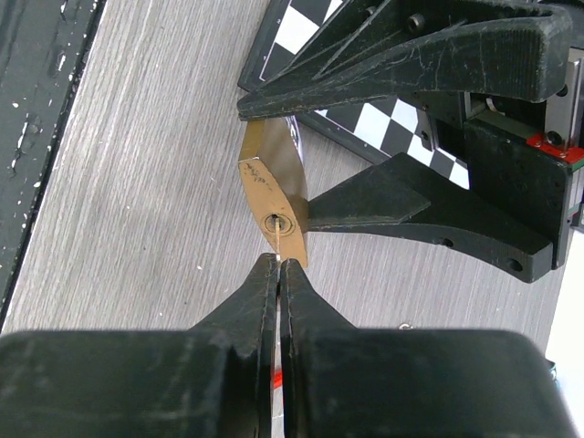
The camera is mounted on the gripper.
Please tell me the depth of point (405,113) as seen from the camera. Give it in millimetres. 412 mm.
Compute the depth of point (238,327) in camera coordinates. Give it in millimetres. 82 mm.
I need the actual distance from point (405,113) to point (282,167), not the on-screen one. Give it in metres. 0.28 m.
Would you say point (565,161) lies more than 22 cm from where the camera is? No.
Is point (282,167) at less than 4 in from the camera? No.
